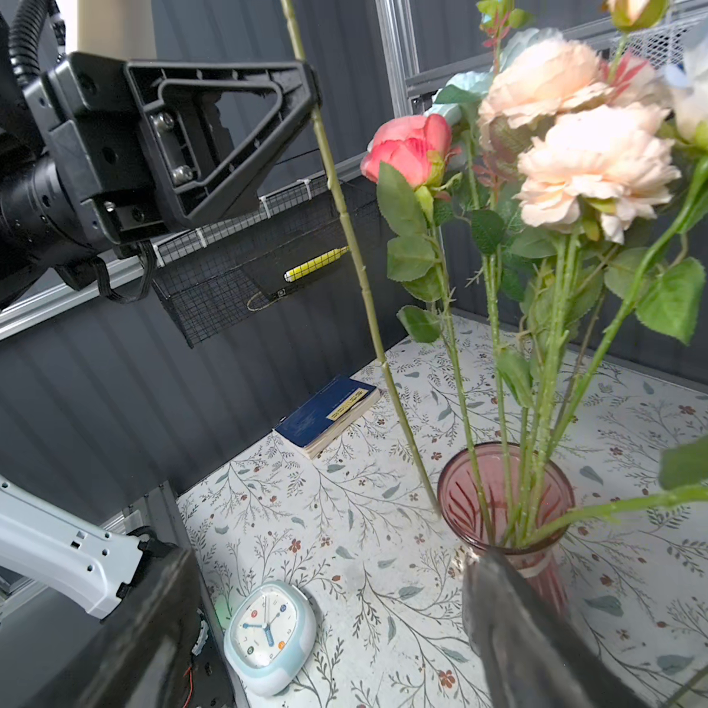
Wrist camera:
<question>If depth is the z coordinate along the optical axis, pointing away from the lens, is the depth of the peach bloom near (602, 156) higher than that of the vase?</question>
<answer>no</answer>
<question>Would cropping away the left half of this picture keep the vase in view?</question>
<answer>yes</answer>
<question>Which answer, left or right, is the mistaken side of the gripper where the peach bloom sits in the camera view?</question>
<answer>left</answer>
<question>Moving straight from the camera at a steady speed, which of the vase or the peach bloom would be reached sooner?</question>
<answer>the peach bloom</answer>
<question>If I pad the canvas so the vase ends up centred, which side needs no padding, left or right?</question>
<answer>left</answer>
